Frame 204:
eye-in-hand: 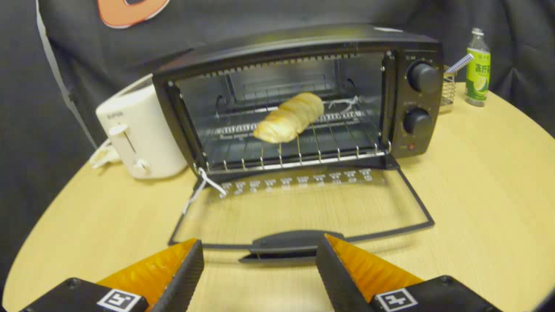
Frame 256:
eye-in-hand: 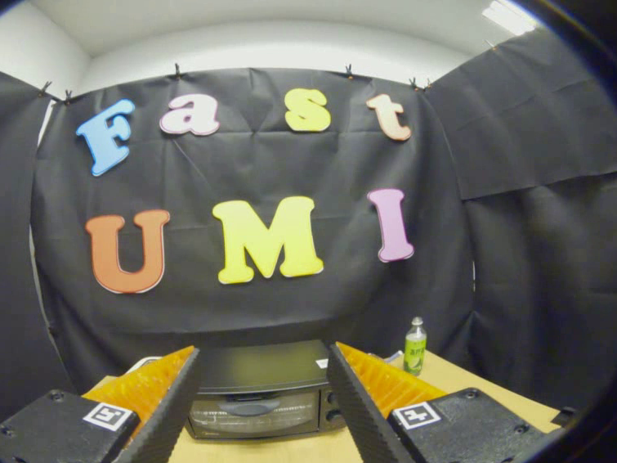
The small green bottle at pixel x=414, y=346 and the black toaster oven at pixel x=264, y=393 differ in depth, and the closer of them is the black toaster oven.
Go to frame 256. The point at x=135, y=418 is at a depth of 2.0in.
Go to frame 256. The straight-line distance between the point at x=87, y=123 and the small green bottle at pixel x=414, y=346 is 58.9in.
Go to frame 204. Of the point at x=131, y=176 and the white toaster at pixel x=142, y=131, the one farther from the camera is the point at x=131, y=176.
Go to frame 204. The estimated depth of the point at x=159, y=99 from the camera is 9.4in.
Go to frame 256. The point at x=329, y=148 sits 39.3in from the camera.
